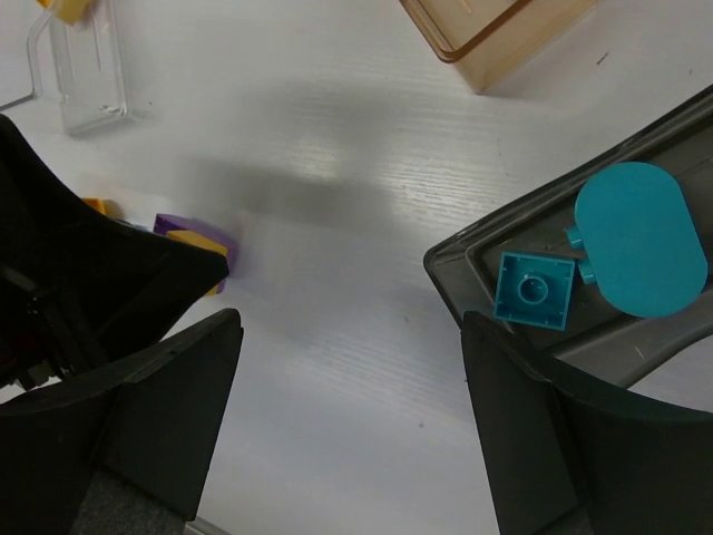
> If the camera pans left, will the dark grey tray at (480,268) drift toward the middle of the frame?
No.
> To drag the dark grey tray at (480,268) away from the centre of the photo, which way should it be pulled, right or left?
Right.
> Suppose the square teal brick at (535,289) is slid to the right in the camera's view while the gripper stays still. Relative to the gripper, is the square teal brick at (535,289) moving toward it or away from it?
Away from it.
